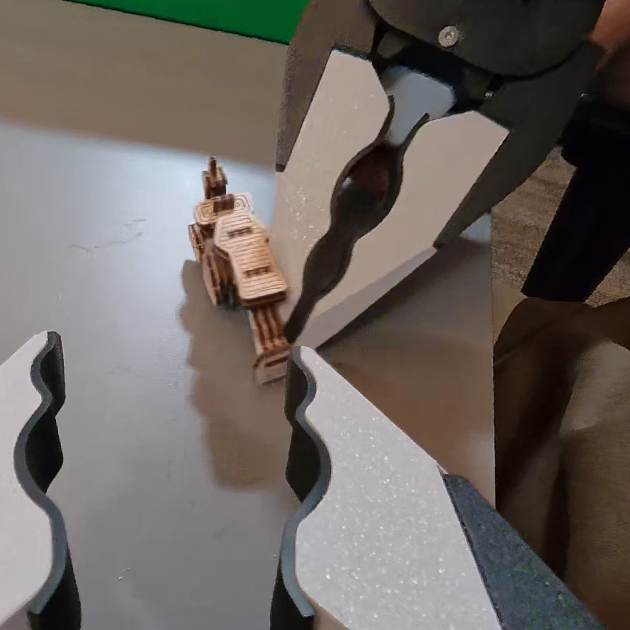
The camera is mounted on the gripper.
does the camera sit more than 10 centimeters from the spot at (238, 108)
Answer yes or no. yes
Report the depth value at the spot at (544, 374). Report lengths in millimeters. about 279 millimeters
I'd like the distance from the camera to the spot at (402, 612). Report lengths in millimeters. about 69 millimeters
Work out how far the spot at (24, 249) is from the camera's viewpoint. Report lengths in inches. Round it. about 9 inches
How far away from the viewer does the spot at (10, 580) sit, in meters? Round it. about 0.06 meters
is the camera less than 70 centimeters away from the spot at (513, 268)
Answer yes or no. no
